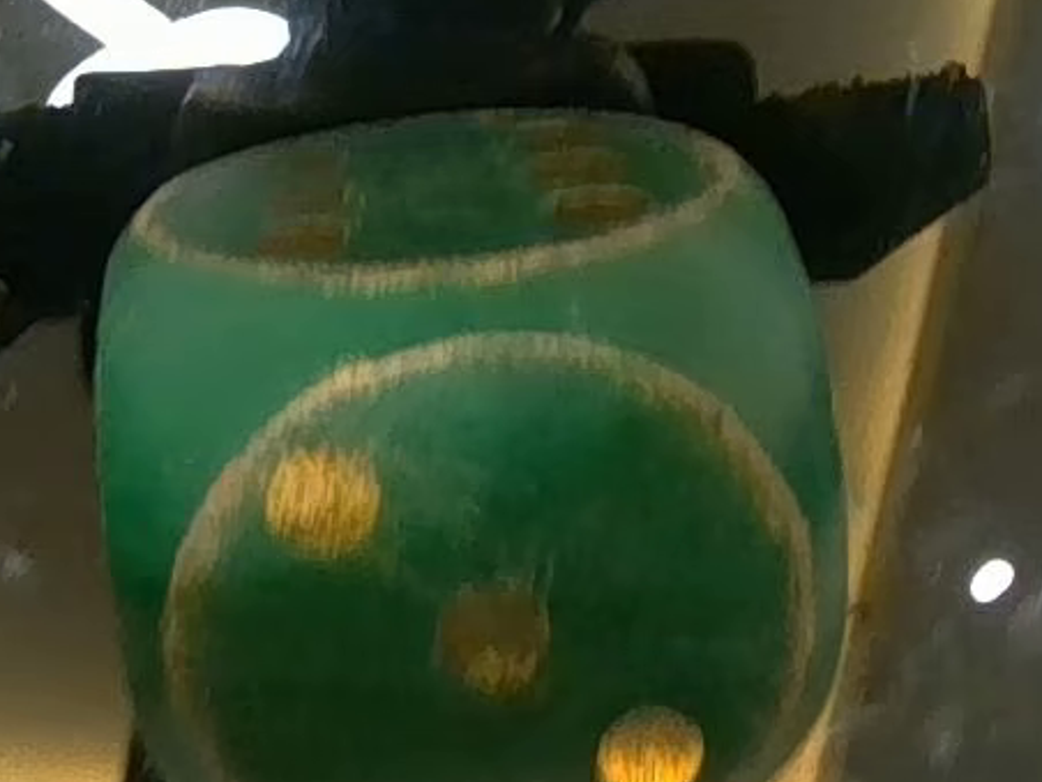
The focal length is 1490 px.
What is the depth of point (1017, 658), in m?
0.16
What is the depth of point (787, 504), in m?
0.09
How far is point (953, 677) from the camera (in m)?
0.16
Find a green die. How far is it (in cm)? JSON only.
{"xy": [471, 485], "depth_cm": 8.7}
